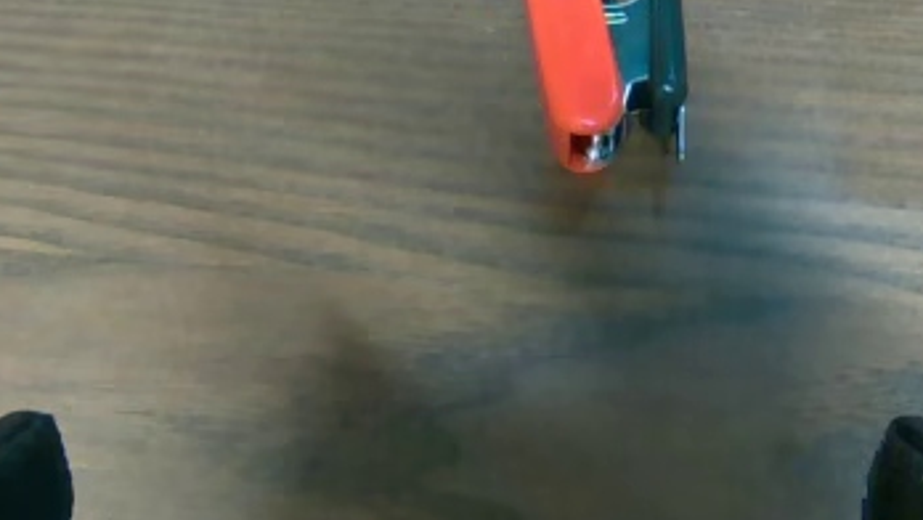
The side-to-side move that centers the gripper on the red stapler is thirty-two millimetres right.
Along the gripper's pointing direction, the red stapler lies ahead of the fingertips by one hundred five millimetres.
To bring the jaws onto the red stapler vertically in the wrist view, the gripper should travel fourteen millimetres up.
